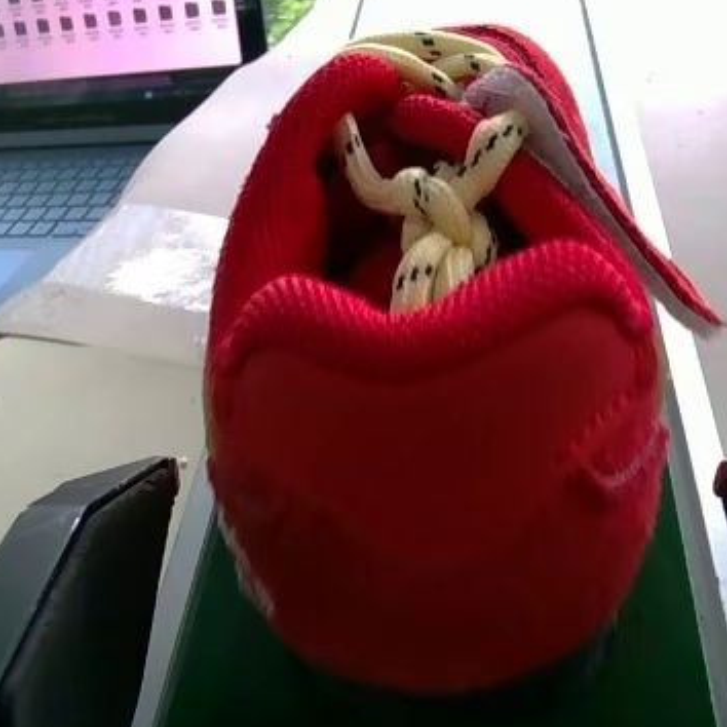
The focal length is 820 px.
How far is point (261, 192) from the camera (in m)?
0.09
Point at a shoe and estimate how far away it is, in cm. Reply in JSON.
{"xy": [434, 362], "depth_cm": 6.5}
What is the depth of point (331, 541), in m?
0.08
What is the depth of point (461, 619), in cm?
7.9
